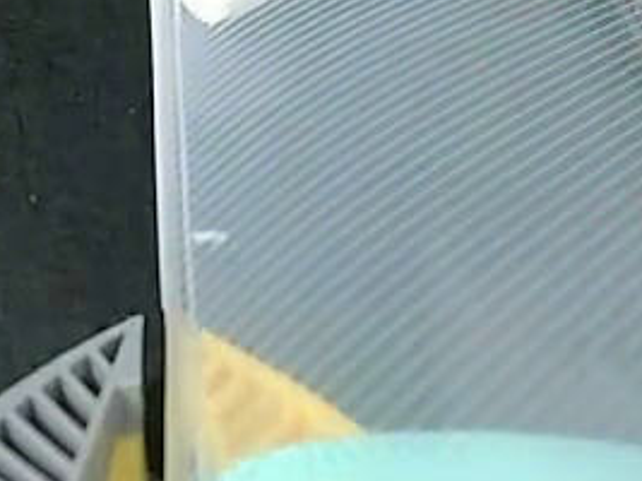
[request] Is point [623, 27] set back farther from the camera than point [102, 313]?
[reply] No
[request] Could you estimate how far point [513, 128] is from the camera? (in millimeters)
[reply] Its depth is about 223 mm.
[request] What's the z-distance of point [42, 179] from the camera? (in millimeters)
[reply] 271 mm, roughly.
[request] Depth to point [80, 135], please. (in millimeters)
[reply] Approximately 269 mm.
